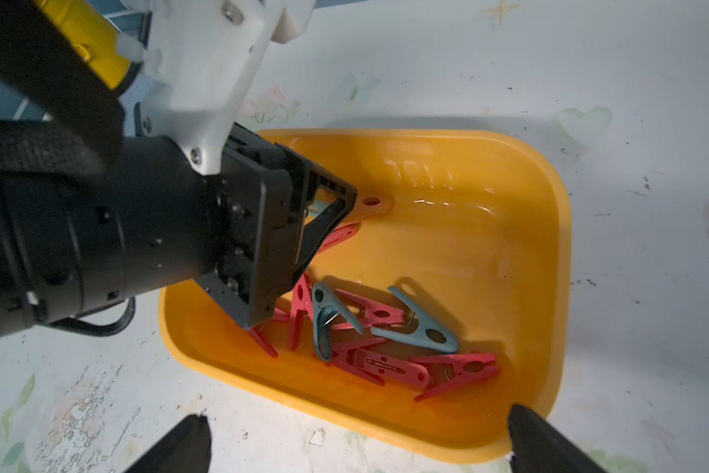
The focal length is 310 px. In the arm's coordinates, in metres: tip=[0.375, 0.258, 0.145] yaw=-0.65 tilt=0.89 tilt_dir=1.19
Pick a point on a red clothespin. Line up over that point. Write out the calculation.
Red clothespin: at (396, 369)
Spot straight below the gripper: (404, 403)
Offset right in the image ≈ -0.006 m
Offset up in the image ≈ 0.018 m
Image right, in the arm's axes = (cos(yaw), sin(yaw)) = (cos(-0.65), sin(-0.65)) = (0.796, -0.605)
Image up, in the arm's axes = (-sin(yaw), cos(yaw)) = (0.605, 0.796)
Move = offset right × image right + offset up × image up = -0.006 × (0.796, -0.605) + 0.018 × (0.605, 0.796) = (0.006, 0.018) m
New position = tip + move = (0.375, 0.258) + (0.006, 0.018) = (0.381, 0.276) m
Distance to move = √(0.006² + 0.018²) = 0.019 m
Already lined up (within 0.02 m)? 0.019 < 0.02, so yes
